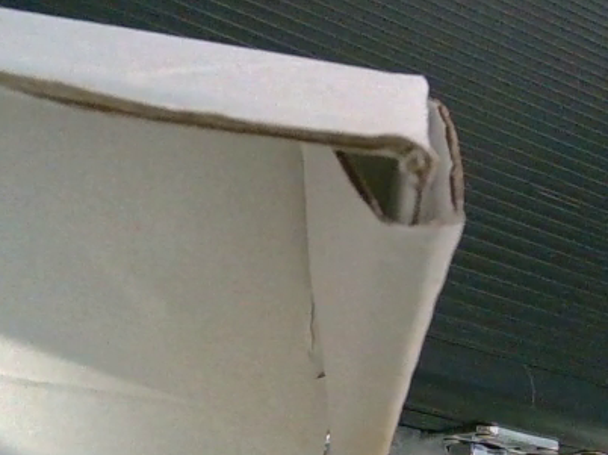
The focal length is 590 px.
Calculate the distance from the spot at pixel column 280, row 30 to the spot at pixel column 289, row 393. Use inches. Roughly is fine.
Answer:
about 4 inches
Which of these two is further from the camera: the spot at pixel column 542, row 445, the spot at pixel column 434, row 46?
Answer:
the spot at pixel column 434, row 46
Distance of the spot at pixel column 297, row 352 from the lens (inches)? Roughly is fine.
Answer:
about 5 inches
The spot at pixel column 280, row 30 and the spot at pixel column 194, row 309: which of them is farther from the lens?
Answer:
the spot at pixel column 280, row 30
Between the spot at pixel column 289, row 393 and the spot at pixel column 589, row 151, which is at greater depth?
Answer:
the spot at pixel column 589, row 151
